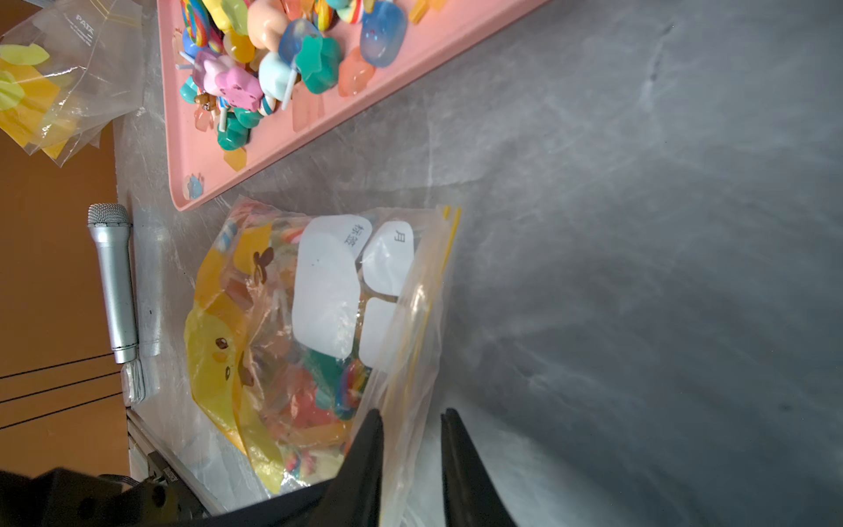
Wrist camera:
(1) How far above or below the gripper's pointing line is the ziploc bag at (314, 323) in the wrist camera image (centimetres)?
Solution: 0.6 cm up
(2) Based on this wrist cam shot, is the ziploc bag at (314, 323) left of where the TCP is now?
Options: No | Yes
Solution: Yes
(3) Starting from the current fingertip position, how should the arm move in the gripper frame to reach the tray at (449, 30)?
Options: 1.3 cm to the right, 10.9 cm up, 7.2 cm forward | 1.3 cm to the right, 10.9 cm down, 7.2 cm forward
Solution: 1.3 cm to the right, 10.9 cm up, 7.2 cm forward
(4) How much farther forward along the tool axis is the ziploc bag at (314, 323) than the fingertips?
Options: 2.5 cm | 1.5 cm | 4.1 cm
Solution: 4.1 cm
